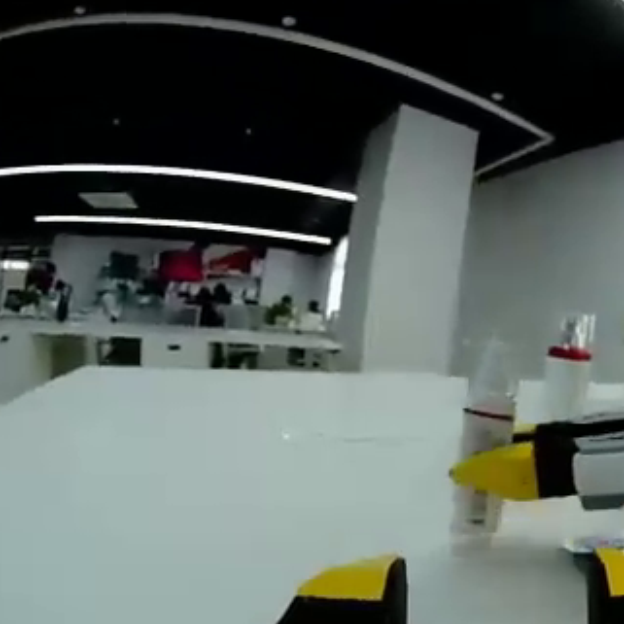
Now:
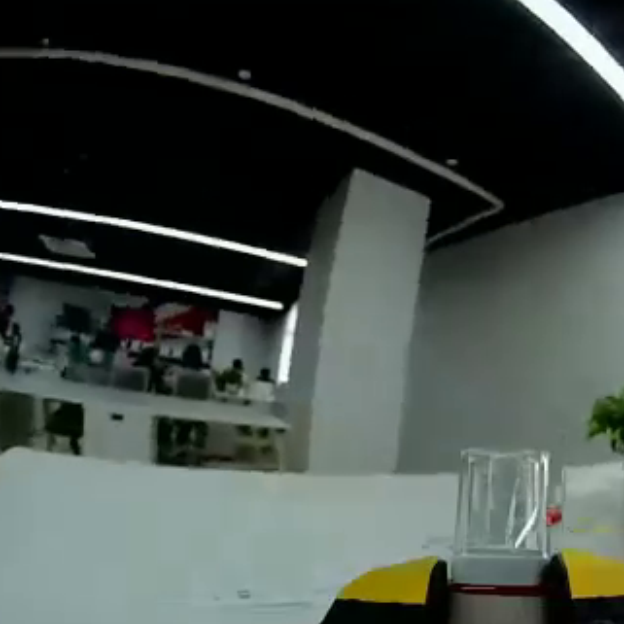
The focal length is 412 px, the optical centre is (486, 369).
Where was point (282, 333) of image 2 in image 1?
[331, 266]
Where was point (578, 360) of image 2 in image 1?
[623, 289]
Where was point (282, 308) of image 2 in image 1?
[331, 243]
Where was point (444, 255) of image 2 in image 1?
[492, 186]
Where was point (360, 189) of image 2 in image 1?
[408, 124]
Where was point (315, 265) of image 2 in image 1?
[365, 199]
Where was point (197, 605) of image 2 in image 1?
[272, 440]
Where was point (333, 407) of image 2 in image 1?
[384, 331]
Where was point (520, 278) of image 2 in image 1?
[567, 210]
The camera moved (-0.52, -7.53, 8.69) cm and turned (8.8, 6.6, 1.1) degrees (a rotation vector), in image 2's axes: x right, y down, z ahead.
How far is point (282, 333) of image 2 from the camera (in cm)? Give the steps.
Same point in image 1: (331, 266)
Lens distortion: too large to triangulate
Depth ≈ 476.8 cm
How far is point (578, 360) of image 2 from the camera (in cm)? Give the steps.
Same point in image 1: (623, 289)
Lens distortion: too large to triangulate
Depth ≈ 266.8 cm
